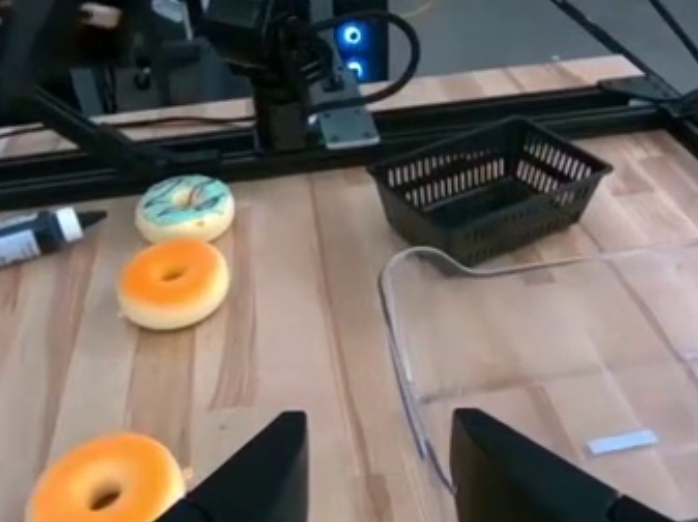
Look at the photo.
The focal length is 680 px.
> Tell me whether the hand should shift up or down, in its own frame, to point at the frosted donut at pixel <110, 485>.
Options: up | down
down
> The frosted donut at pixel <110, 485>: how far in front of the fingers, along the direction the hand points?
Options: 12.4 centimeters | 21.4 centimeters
21.4 centimeters
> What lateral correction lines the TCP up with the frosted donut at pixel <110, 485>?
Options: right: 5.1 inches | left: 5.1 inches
left: 5.1 inches
